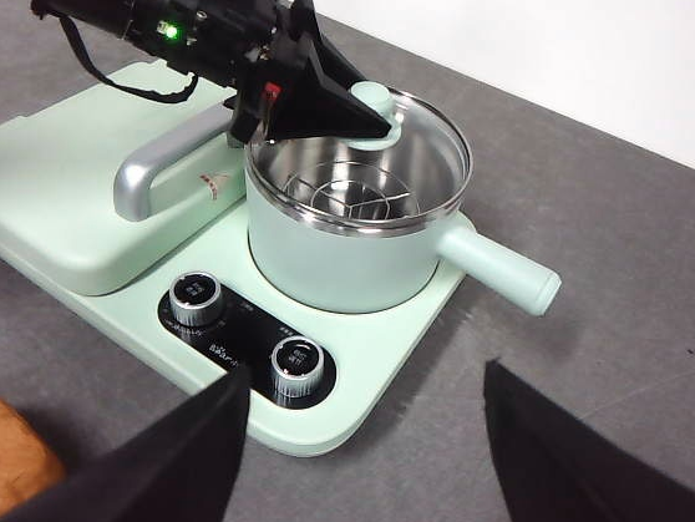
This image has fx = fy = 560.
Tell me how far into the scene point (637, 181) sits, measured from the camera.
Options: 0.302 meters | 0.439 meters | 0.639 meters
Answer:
0.639 meters
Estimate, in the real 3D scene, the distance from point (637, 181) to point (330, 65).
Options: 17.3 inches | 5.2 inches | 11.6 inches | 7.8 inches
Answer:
17.3 inches
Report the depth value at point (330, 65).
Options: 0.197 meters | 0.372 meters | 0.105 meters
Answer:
0.372 meters
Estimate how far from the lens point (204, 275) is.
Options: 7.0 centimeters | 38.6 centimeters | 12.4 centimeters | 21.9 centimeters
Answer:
38.6 centimeters
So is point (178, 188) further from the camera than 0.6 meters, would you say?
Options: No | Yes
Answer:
No
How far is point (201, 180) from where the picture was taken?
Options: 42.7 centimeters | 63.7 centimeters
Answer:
42.7 centimeters
